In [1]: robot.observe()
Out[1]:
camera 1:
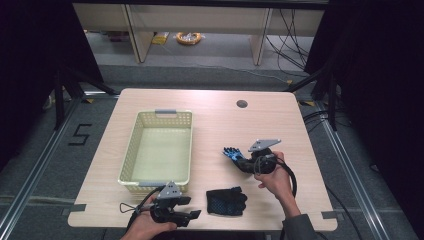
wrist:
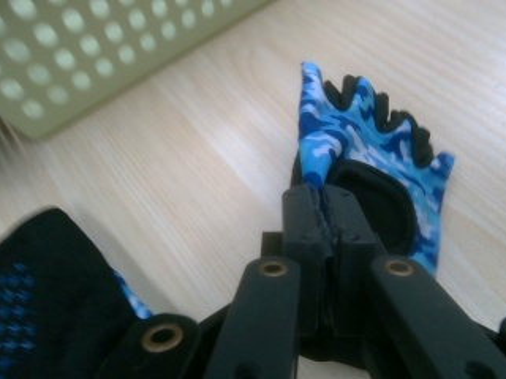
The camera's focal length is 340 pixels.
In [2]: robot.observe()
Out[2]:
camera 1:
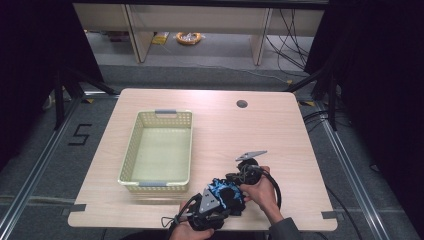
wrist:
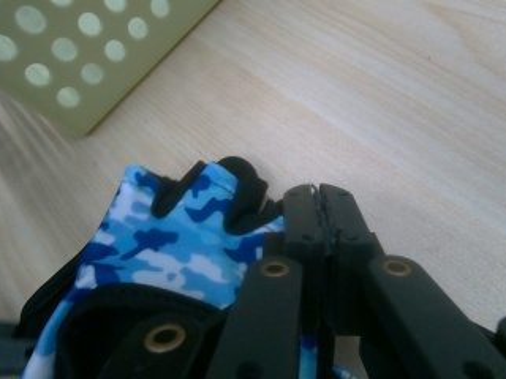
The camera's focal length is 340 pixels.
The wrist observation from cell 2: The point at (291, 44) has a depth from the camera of 16 centimeters.
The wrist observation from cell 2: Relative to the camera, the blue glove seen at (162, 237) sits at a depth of 10 centimeters.
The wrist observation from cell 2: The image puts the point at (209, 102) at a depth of 16 centimeters.
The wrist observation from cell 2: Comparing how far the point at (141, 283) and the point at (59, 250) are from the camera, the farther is the point at (59, 250).
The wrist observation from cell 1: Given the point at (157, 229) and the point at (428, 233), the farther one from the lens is the point at (157, 229).
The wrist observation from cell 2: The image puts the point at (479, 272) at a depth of 10 centimeters.
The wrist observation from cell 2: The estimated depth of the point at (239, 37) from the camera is 17 centimeters.
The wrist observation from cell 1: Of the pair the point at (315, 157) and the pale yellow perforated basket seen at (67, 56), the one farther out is the pale yellow perforated basket seen at (67, 56).
